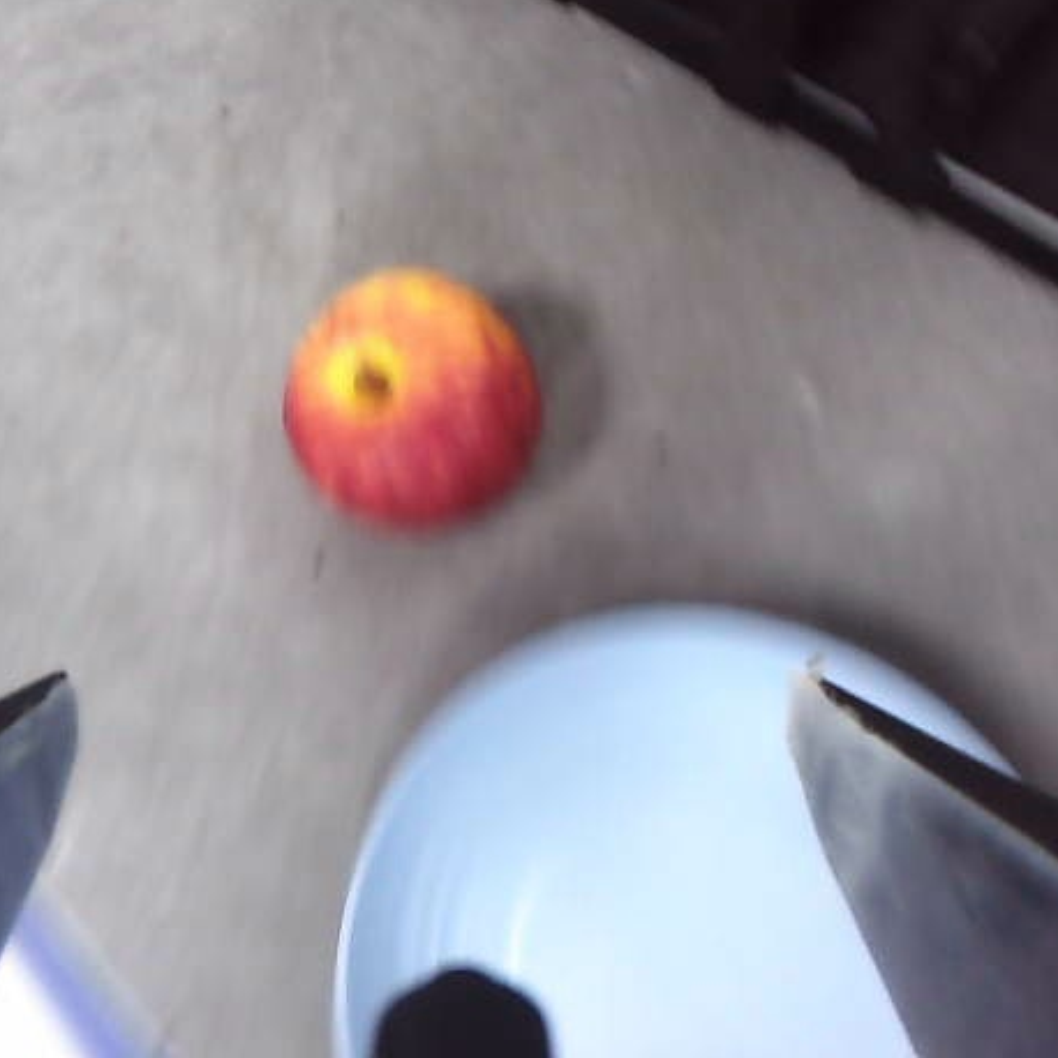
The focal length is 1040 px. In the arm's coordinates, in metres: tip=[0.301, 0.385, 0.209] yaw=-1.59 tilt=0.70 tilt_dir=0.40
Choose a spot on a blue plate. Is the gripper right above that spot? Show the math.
Blue plate: at (661, 830)
Going straight down, the gripper lands at: (649, 747)
Error right in the picture ≈ 0.002 m
Error up in the picture ≈ -0.024 m
Picture right, in the arm's axes = (cos(yaw), sin(yaw)) = (cos(-1.59), sin(-1.59)) = (-0.019, -1.000)
Picture up, in the arm's axes = (-sin(yaw), cos(yaw)) = (1.000, -0.019)
Move = error right · picture right + error up · picture up = 0.002 · (-0.019, -1.000) + (-0.024) · (1.000, -0.019) = (-0.024, -0.002) m
Goal = tip + move = (0.301, 0.385) + (-0.024, -0.002) = (0.277, 0.383) m
Distance to move = √((-0.024)² + (-0.002)²) = 0.024 m
Lined up (within 0.02 m)? 0.024 ≥ 0.02, so no
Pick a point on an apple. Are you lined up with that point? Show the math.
Apple: at (412, 398)
Going straight down, the gripper lands at: (649, 747)
Error right in the picture ≈ -0.052 m
Error up in the picture ≈ 0.091 m
Picture right, in the arm's axes = (cos(yaw), sin(yaw)) = (cos(-1.59), sin(-1.59)) = (-0.019, -1.000)
Picture up, in the arm's axes = (-sin(yaw), cos(yaw)) = (1.000, -0.019)
Move = error right · picture right + error up · picture up = -0.052 · (-0.019, -1.000) + 0.091 · (1.000, -0.019) = (0.092, 0.050) m
Goal = tip + move = (0.301, 0.385) + (0.092, 0.050) = (0.393, 0.435) m
Distance to move = √(0.092² + 0.050²) = 0.105 m
Lined up (within 0.02 m)? 0.105 ≥ 0.02, so no
